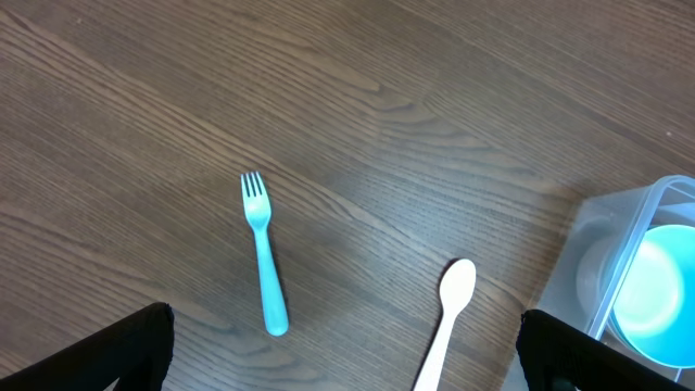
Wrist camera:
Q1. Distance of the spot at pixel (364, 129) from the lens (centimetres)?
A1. 36.3 centimetres

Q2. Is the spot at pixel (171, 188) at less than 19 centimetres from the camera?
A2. no

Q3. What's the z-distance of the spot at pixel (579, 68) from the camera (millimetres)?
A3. 379 millimetres

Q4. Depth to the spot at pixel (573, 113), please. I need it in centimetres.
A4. 37.5 centimetres

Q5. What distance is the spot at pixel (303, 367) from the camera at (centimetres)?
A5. 34.2 centimetres

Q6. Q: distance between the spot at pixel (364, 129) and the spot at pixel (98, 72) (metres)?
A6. 0.277 metres

